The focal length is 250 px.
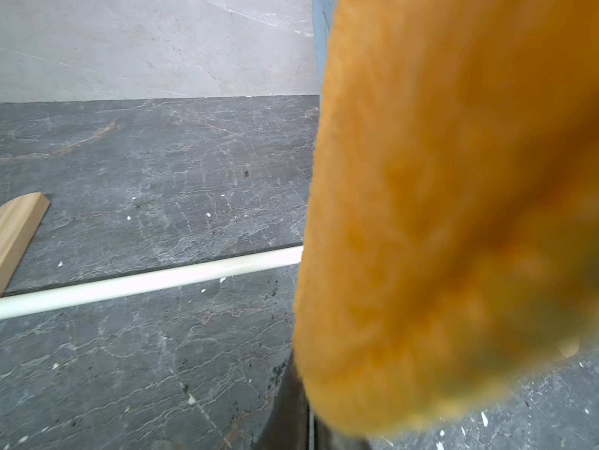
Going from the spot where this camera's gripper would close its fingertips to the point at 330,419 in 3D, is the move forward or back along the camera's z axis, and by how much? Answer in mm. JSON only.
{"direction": "back", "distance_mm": 32}

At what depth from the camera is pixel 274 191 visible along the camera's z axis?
276 millimetres

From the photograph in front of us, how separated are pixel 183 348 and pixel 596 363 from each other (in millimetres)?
302

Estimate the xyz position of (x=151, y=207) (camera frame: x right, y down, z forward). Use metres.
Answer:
(-0.145, -0.017, 0.258)

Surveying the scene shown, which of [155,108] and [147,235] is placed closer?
[147,235]

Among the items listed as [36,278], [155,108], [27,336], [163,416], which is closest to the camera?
[163,416]

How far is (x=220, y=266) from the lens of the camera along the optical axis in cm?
21.6

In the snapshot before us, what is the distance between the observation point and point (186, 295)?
0.204m

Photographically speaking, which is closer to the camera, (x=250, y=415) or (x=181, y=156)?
(x=250, y=415)

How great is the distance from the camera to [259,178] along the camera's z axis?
0.941 ft

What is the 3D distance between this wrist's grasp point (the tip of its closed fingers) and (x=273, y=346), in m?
0.096

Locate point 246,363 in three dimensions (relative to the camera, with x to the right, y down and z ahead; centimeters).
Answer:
(-3.5, 8.8, 17.7)

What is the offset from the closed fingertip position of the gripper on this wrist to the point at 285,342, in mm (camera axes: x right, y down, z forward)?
(-15, 32, 89)

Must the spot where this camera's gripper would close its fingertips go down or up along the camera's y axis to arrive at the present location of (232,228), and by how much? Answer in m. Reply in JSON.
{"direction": "up", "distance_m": 0.044}

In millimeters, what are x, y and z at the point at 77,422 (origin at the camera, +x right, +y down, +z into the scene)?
(-129, 108, 158)

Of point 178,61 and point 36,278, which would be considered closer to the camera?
point 36,278

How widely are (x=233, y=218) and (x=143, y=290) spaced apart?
91mm

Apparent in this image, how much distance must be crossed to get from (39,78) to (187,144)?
23.8cm

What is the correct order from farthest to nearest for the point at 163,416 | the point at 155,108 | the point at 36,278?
the point at 155,108 → the point at 36,278 → the point at 163,416

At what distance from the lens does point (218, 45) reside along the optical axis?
1.195ft

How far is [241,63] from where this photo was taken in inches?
15.11

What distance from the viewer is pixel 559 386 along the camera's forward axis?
169 millimetres

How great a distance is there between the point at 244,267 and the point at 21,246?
184 mm

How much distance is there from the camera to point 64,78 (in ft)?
1.190

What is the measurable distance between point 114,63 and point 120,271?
30.8 cm

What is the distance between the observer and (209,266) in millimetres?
215

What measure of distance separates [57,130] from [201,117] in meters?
0.168
